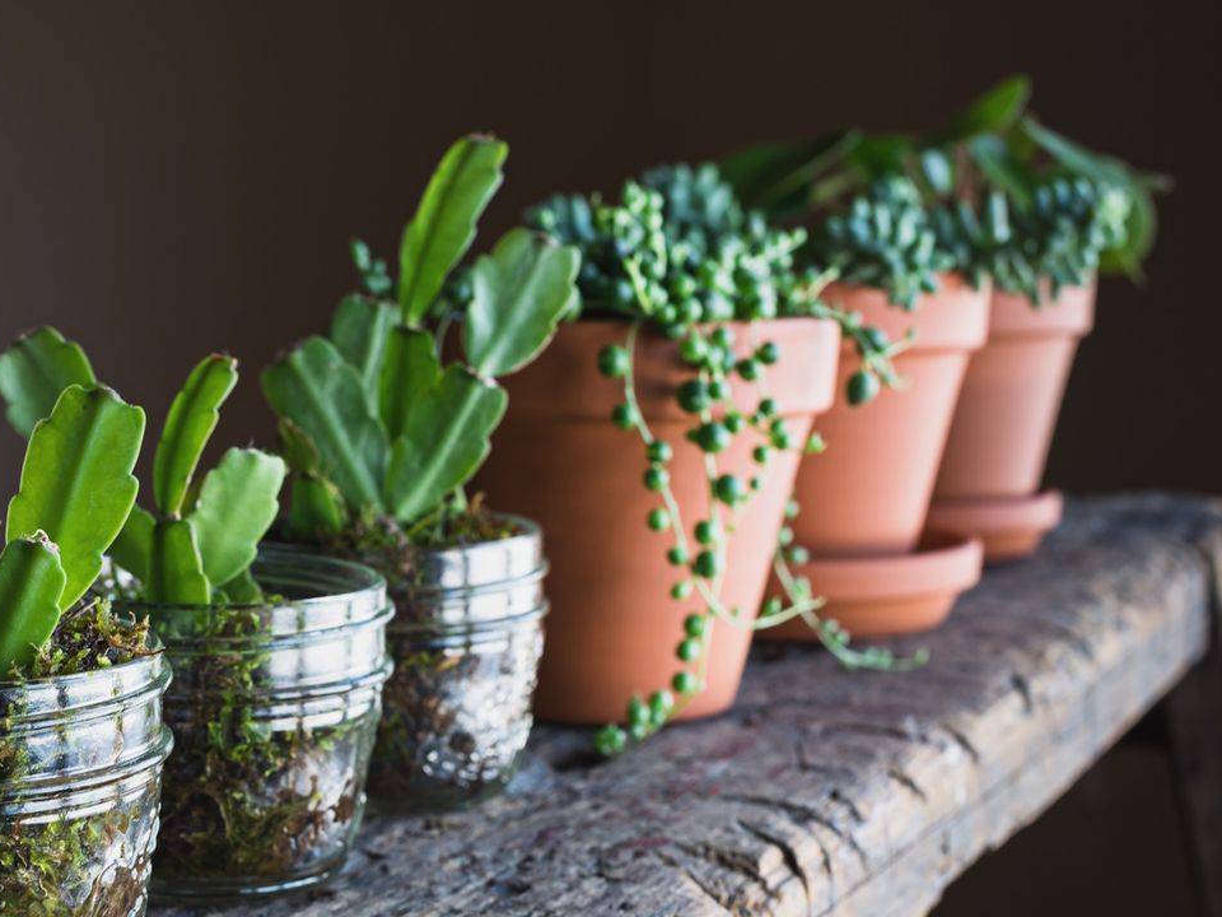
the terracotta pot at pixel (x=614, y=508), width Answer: Approximately 0.11m
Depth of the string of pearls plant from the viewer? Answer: Approximately 0.73m
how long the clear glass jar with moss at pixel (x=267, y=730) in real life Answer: Approximately 0.08m
